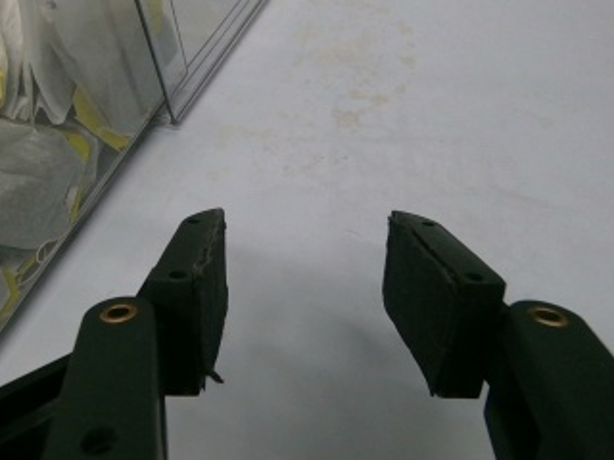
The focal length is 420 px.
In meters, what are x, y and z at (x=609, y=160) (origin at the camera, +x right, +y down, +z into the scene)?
(0.110, -0.026, 0.161)

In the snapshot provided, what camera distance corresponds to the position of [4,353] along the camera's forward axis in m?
0.116

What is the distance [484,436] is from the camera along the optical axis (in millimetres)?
107

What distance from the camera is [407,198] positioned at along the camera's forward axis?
0.492 feet

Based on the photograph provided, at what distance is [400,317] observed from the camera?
3.61 inches

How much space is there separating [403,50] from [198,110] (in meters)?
0.102

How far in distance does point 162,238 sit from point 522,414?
114 mm

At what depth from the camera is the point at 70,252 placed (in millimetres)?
136

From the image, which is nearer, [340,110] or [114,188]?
[114,188]

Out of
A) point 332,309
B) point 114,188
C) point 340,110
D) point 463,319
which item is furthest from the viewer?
point 340,110

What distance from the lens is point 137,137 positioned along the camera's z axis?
6.23 inches

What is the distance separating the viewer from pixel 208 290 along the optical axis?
0.078m

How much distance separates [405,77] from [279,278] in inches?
4.51

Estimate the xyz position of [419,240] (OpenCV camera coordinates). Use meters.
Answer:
(0.022, 0.002, 0.084)

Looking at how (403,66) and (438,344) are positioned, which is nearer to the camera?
(438,344)

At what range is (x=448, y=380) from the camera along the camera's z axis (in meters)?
0.075

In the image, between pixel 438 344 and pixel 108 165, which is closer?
pixel 438 344

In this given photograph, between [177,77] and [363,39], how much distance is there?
9.5 cm

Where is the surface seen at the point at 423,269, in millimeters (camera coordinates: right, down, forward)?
(22, 7, 81)

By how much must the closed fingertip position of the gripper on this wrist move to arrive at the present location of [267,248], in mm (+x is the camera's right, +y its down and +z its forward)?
(-12, 0, 25)

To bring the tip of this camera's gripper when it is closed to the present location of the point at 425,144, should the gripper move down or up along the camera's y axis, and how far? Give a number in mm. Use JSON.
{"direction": "up", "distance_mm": 39}

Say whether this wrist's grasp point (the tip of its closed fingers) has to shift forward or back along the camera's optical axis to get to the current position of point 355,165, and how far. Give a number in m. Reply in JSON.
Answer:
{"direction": "forward", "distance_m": 0.046}

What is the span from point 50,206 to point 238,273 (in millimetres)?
62

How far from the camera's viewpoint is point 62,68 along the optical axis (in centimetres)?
11.8

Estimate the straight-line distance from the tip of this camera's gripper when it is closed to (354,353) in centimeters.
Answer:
3.2

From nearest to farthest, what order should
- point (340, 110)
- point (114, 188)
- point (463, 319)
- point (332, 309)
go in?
point (463, 319) < point (332, 309) < point (114, 188) < point (340, 110)

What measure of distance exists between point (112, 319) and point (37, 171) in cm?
7.7
